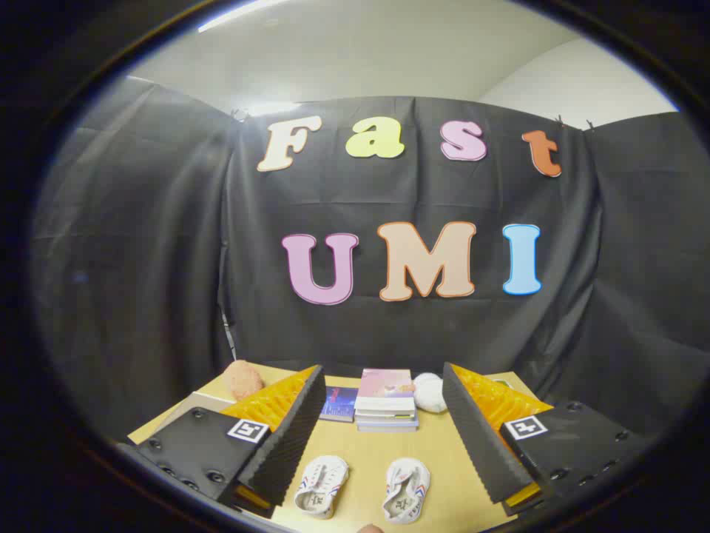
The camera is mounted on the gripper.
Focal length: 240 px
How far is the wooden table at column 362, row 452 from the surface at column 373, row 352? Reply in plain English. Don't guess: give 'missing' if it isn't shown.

distance from the wooden table at column 362, row 452 to the surface at column 373, row 352 is roughly 51.5 centimeters

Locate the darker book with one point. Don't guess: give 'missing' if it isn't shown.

column 339, row 404

